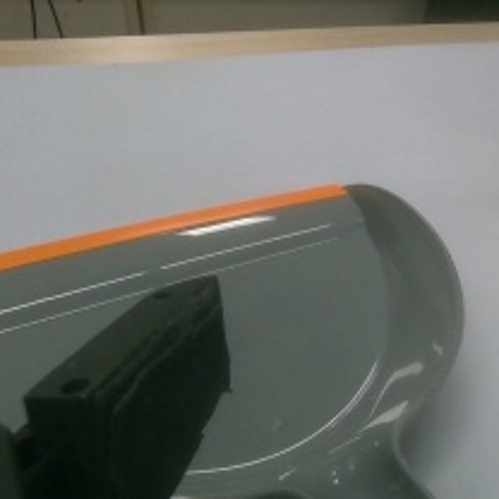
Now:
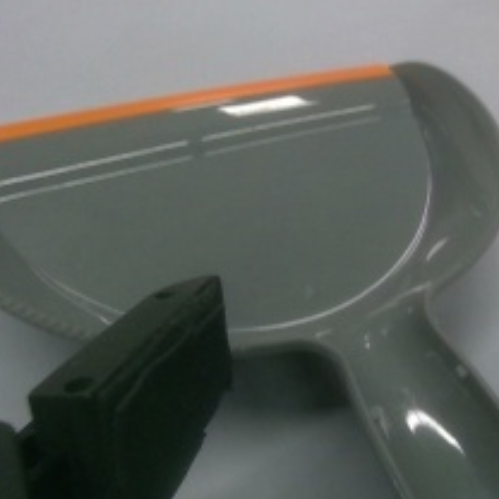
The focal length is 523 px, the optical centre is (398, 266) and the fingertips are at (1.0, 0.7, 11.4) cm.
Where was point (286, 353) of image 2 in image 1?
out of view
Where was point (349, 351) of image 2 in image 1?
[317, 490]
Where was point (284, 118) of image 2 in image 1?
[244, 242]
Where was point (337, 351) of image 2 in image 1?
[305, 494]
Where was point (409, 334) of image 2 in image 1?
[375, 468]
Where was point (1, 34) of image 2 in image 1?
out of view
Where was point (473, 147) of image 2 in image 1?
[425, 265]
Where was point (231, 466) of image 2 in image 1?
out of view
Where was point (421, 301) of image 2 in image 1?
[385, 431]
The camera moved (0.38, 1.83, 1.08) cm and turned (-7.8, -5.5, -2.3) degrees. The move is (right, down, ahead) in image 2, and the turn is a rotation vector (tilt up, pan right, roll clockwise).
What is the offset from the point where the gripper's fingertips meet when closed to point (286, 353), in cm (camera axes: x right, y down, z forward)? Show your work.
Match in image 1: out of view, so can't triangulate
Depth by eye ≈ 15.4 cm
Right of the camera = (x - centre x) × depth / focal length = (286 - 398) × 15.4 / 523 = -3.3 cm
Down from the camera = (y - centre y) × depth / focal length = (353 - 266) × 15.4 / 523 = 2.6 cm
Offset = (right, down, depth) - fingertips = (-3.3, 2.6, 15.4) - (1.0, 0.7, 11.4) = (-4.3, 1.9, 4.0) cm
Is that point where the fingertips would close? no
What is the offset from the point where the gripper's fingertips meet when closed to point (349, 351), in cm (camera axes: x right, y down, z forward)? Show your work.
Match in image 1: (317, 490)
Lens distortion: small
Without the rotation = (317, 490) rotated by (7.8, 5.5, 2.3) degrees = (363, 406)
Shift in y = 406 - 351 = 55 px
Pixels from centre = 406 - 266 = 140 px
Depth = (focal length × move down - pixels from centre × move ahead) / shift = (523 × 1.83 - 140 × 1.08) / 55 = (957.09 - 151.2) / 55 = 805.89 / 55 = 14.7 cm
Right of the camera = (x - centre x) × depth / focal length = (349 - 398) × 14.7 / 523 = -1.4 cm
Down from the camera = (y - centre y) × depth / focal length = (351 - 266) × 14.7 / 523 = 2.4 cm
Offset = (right, down, depth) - fingertips = (-1.4, 2.4, 14.7) - (1.0, 0.7, 11.4) = (-2.4, 1.7, 3.3) cm
Is that point where the fingertips would close? no
